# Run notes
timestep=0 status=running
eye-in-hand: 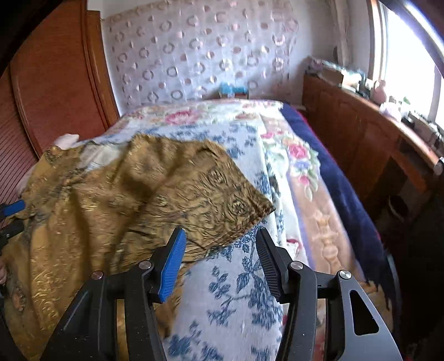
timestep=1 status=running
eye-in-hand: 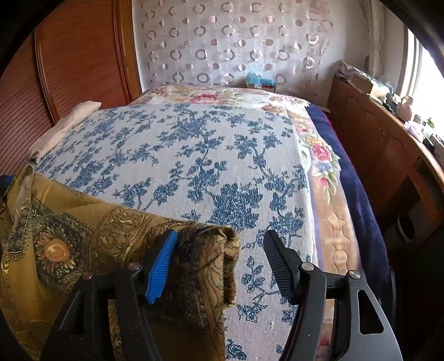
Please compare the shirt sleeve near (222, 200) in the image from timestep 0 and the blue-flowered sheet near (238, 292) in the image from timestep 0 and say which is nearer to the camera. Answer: the blue-flowered sheet
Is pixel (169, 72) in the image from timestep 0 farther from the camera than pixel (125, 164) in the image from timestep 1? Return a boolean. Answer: true
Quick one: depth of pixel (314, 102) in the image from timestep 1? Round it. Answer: about 168 cm
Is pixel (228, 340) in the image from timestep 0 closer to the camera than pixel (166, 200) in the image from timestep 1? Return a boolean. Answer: true
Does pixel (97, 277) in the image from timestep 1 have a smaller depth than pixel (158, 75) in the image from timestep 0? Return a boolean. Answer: true
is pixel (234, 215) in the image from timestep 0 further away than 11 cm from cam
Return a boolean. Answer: true
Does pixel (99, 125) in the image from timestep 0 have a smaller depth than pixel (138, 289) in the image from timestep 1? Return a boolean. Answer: false
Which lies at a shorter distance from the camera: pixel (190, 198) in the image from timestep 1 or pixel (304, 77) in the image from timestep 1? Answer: pixel (190, 198) in the image from timestep 1
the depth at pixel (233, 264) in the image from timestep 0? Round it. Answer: about 16 cm
